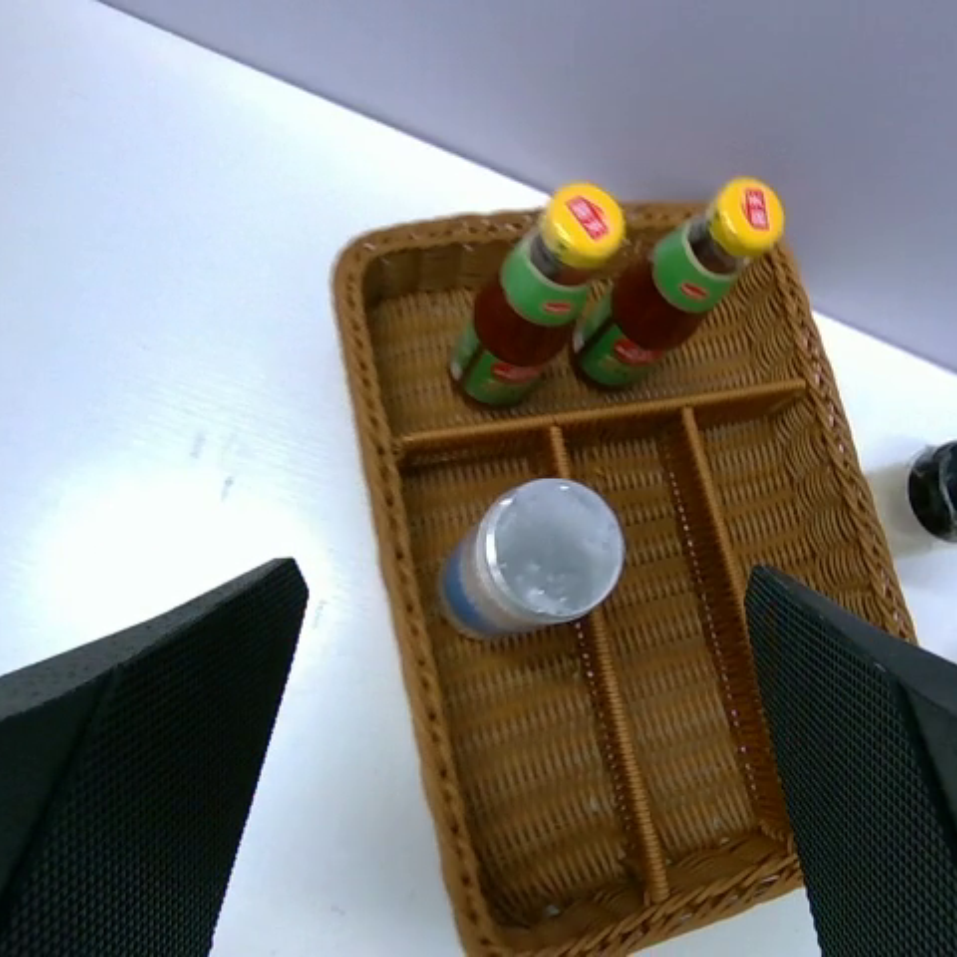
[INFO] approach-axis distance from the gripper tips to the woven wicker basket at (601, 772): 7 centimetres
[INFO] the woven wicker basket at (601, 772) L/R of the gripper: right
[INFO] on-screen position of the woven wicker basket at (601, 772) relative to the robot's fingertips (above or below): below
